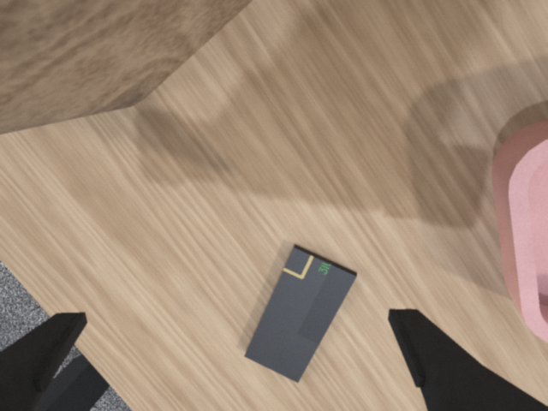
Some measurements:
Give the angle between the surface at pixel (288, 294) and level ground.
Approximately 0 deg.
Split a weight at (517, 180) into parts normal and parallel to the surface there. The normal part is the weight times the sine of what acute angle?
Approximately 90 deg.
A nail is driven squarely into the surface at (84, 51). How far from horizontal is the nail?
Approximately 0 deg.
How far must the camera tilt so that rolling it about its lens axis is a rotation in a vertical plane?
Approximately 65 deg.
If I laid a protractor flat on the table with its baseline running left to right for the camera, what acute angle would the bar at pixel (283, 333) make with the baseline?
Approximately 69 deg.
